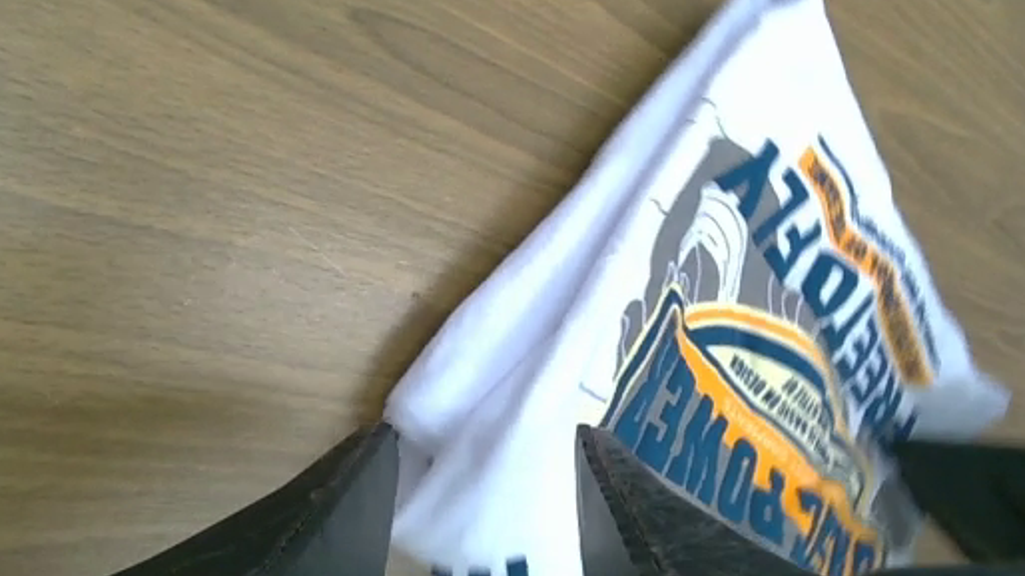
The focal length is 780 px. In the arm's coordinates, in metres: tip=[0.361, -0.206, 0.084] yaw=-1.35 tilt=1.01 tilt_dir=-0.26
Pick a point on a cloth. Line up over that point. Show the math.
Cloth: at (724, 303)
Going straight down, the gripper lands at: (331, 408)
Offset right in the image ≈ 0.132 m
Offset up in the image ≈ 0.029 m
Image right, in the arm's axes = (cos(yaw), sin(yaw)) = (cos(-1.35), sin(-1.35)) = (0.219, -0.976)
Image up, in the arm's axes = (-sin(yaw), cos(yaw)) = (0.976, 0.219)
Move = offset right × image right + offset up × image up = 0.132 × (0.219, -0.976) + 0.029 × (0.976, 0.219) = (0.057, -0.122) m
Target = tip + move = (0.361, -0.206) + (0.057, -0.122) = (0.418, -0.328) m
Distance to move = √(0.057² + (-0.122)²) = 0.135 m
Lined up before moving (within 0.02 m)? 0.135 ≥ 0.02, so no
